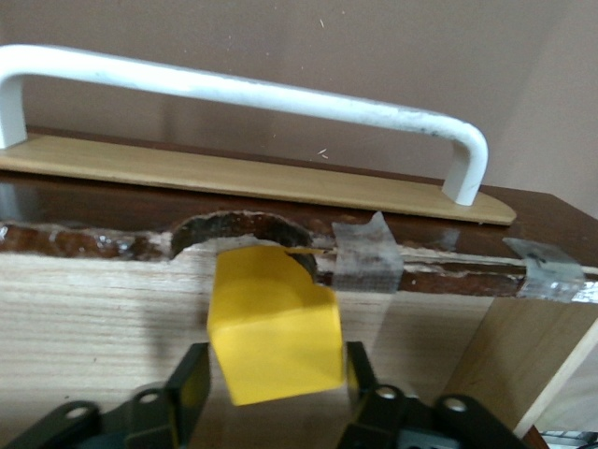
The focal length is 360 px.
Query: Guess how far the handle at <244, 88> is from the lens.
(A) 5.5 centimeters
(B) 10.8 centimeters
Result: B
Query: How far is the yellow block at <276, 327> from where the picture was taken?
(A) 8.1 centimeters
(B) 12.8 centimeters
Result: B
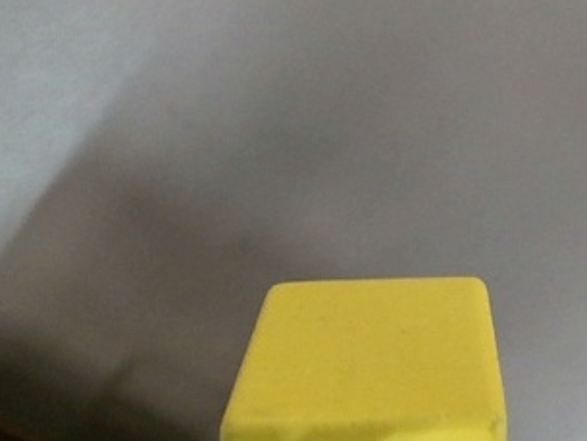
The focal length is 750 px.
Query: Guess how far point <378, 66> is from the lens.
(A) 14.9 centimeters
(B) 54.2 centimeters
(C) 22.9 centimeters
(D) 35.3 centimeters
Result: D
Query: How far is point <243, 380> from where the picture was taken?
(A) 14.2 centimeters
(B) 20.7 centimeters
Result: A
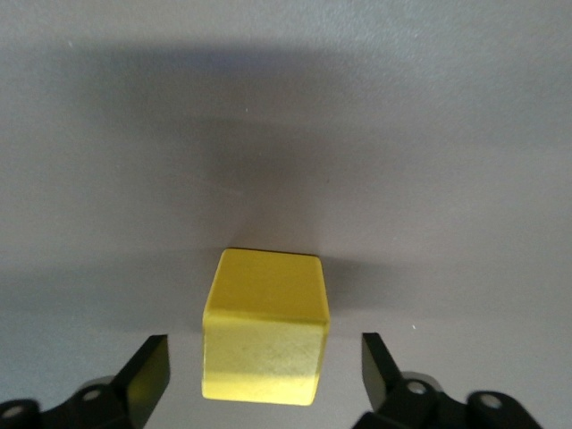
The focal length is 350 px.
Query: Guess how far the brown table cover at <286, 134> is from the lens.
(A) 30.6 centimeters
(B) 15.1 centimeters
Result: B
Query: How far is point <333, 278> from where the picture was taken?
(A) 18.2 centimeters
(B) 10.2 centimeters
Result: A
